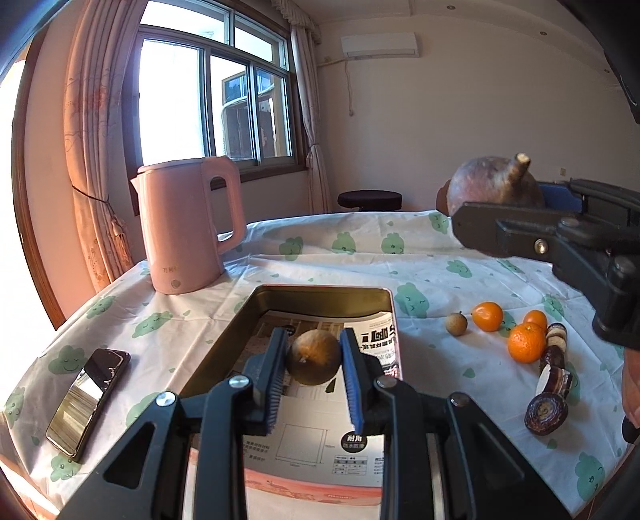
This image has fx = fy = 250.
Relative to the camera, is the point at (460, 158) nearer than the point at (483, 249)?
No
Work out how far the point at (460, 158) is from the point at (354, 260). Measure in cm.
238.4 cm
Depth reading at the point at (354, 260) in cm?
41.5 cm
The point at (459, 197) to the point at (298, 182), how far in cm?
228.0 cm
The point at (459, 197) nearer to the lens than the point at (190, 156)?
Yes
